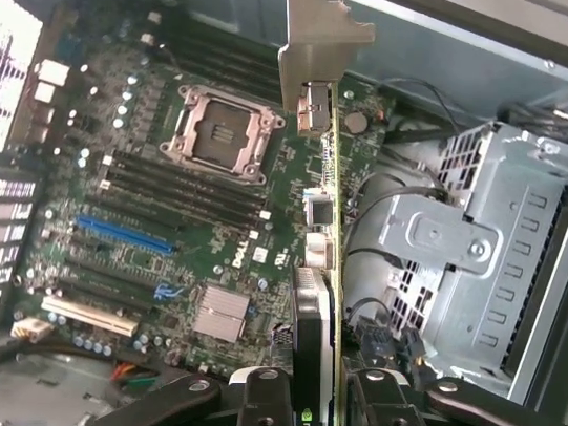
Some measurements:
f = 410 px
How far is the perforated silver drive cage at [486, 247] from where the picture was taken, in centimeters?
=> 31.0 centimetres
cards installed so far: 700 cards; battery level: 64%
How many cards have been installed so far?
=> So far, 700 cards have been installed.
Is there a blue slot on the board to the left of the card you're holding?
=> Yes, there is a long blue slot on the board to the left of the card.
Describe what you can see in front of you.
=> I'm looking into an open computer case with a green circuit board that has a processor socket, memory slots and a blue expansion slot. A thin card with a metal bracket is held upright in my dark gripper, seen edge-on. To the right is a silver metal cage with slots and holes, with some dark cables beside it.
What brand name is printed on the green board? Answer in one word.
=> Dell
How far does the perforated silver drive cage at [486, 247] sit from the spot at [407, 361], in centimeters?
=> 10.6 centimetres
What distance separates the spot at [372, 298] from the camera, in centimeters?
=> 37.6 centimetres
